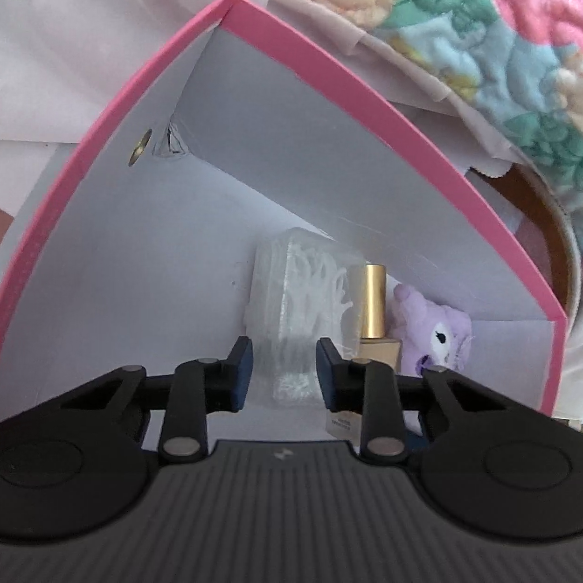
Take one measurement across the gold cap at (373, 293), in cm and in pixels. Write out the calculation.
Actual size ≈ 4.4 cm
Edge pixels: (373, 338), (374, 264)
Size in pixels = sqrt((374 - 373)^2 + (338 - 264)^2) = 74 px
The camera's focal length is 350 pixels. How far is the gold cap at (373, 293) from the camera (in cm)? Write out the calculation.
Distance from the camera = focal length * actual size / size in pixels = 350 * 4.4 / 74 = 20.8 cm
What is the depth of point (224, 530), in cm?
4.0
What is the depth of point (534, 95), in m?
0.111
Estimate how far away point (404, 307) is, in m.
0.196
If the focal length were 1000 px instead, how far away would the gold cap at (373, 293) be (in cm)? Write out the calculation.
Distance from the camera = focal length * actual size / size in pixels = 1000 * 4.4 / 74 = 59.5 cm
